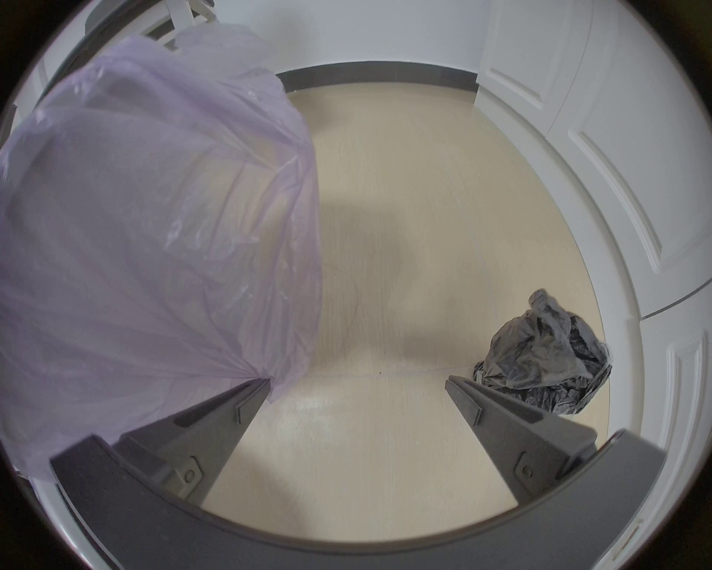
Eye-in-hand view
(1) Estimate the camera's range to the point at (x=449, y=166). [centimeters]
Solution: Somewhere near 31 cm.
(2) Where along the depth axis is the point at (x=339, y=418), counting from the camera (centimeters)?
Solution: About 18 cm from the camera.
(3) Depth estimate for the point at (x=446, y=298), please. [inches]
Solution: About 9 in from the camera.
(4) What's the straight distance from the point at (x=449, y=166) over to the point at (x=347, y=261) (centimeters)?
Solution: ~28 cm
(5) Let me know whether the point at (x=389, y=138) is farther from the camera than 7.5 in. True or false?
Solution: True.
